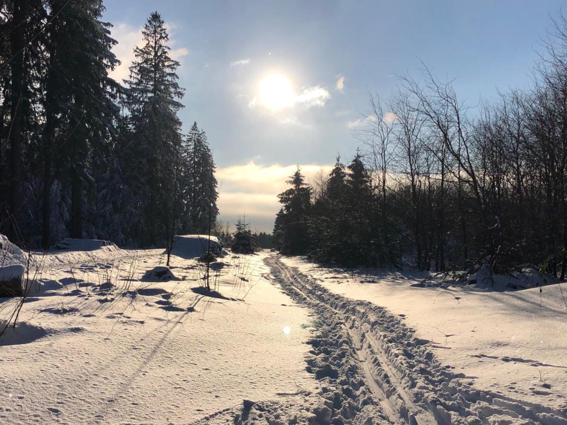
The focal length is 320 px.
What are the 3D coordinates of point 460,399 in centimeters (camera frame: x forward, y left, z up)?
(312, -173, -184)

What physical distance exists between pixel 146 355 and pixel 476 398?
11.5 ft

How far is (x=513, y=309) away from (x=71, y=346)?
22.3ft

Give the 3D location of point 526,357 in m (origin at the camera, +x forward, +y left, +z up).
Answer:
(3.76, -2.87, -1.71)

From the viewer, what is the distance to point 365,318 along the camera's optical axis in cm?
638

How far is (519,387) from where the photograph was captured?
3115 millimetres

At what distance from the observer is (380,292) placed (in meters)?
9.14

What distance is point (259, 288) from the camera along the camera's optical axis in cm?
975

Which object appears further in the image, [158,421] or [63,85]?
[63,85]

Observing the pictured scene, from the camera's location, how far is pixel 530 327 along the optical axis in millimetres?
4637

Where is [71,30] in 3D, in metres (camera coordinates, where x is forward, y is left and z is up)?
(14.45, 9.62, 8.25)

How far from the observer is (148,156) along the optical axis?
80.8 feet

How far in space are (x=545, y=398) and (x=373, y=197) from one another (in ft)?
45.7

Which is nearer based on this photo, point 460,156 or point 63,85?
point 460,156

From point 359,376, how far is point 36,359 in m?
3.42

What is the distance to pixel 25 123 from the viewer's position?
509 inches

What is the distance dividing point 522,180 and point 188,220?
94.1ft

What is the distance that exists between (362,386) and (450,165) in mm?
12138

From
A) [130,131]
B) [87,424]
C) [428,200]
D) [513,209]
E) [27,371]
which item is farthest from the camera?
[130,131]

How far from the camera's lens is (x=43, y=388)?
2.63m

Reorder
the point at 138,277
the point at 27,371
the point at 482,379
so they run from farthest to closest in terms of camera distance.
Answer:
the point at 138,277 → the point at 482,379 → the point at 27,371

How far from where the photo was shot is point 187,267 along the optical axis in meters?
12.3

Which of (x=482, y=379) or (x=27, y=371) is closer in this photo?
(x=27, y=371)
